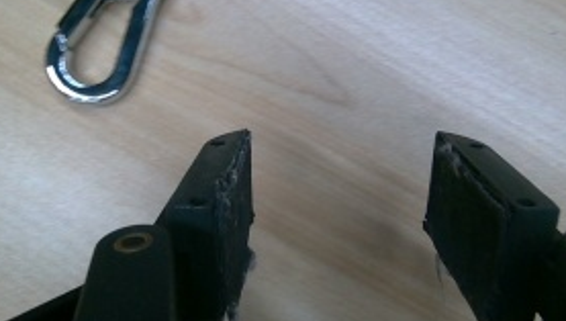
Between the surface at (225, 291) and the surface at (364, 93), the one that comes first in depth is the surface at (225, 291).
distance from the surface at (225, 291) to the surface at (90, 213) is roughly 64 millimeters
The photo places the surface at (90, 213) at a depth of 124 millimeters.
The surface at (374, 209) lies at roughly 121 millimeters from the camera.
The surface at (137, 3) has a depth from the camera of 123 millimeters.
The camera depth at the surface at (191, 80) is 126 millimeters.
